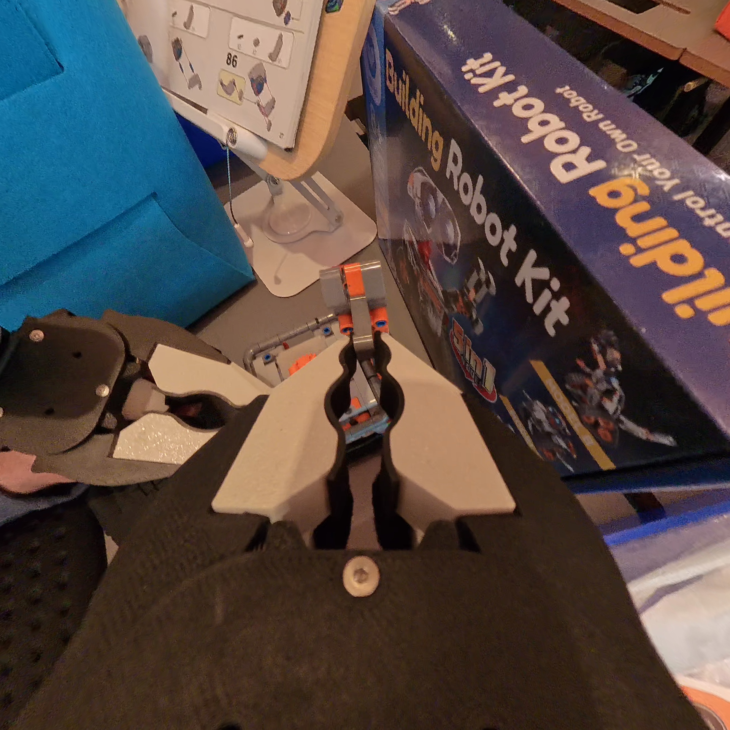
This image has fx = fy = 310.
| camera range to pixel x=729, y=566 (mm) | 155 |
| camera range to pixel x=23, y=521 (mm) | 306 |
| camera range to pixel x=222, y=656 (mm) | 41 |
| camera range to pixel x=675, y=481 (mm) | 87 |
| camera range to pixel x=602, y=292 (mm) | 90 |
| camera range to pixel x=305, y=528 (mm) | 72 |
| pixel x=705, y=508 depth estimate (mm) | 163 |
| distance from pixel x=305, y=528 to pixel x=705, y=508 (mm) | 219 |
